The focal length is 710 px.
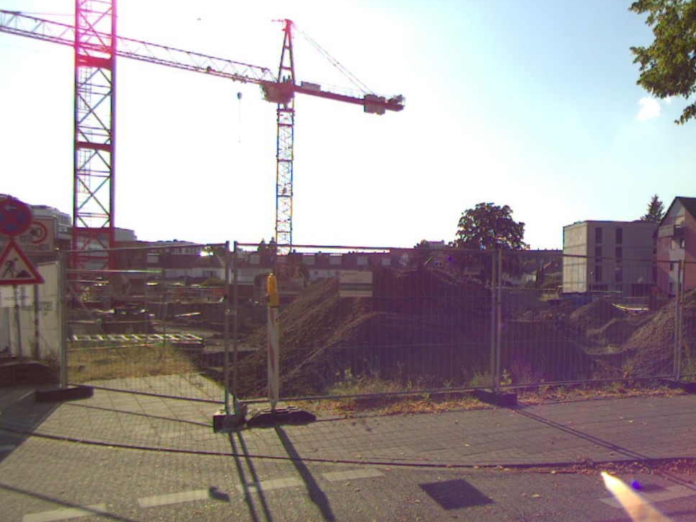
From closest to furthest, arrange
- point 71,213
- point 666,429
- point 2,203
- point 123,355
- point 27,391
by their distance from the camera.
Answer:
point 666,429 → point 27,391 → point 2,203 → point 123,355 → point 71,213

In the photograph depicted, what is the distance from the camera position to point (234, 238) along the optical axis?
8619 mm

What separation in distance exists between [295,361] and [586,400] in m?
7.28

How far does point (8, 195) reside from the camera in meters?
12.8

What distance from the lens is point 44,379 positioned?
12.3 m

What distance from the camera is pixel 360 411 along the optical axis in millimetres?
8529

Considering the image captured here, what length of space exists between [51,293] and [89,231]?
110 feet

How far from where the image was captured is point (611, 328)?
90.6ft

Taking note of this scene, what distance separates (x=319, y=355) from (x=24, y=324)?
5762 millimetres

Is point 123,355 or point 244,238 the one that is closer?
point 244,238

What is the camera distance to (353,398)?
9.19 meters

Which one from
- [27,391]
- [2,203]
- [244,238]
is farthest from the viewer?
[2,203]

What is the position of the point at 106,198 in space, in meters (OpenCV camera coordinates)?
(-13.51, -3.36, 44.25)

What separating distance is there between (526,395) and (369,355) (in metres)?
5.31

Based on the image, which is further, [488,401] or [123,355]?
[123,355]

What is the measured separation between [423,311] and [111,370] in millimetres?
6217

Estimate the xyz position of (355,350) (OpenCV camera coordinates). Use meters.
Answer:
(0.19, 1.75, 14.54)

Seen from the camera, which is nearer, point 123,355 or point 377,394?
point 377,394

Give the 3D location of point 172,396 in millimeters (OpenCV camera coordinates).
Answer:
(-2278, 1743, 9992)

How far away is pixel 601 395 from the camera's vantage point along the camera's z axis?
373 inches

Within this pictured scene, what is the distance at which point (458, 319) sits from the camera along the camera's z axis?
15.6 metres

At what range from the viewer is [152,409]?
9037 mm

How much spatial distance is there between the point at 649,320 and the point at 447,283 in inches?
505
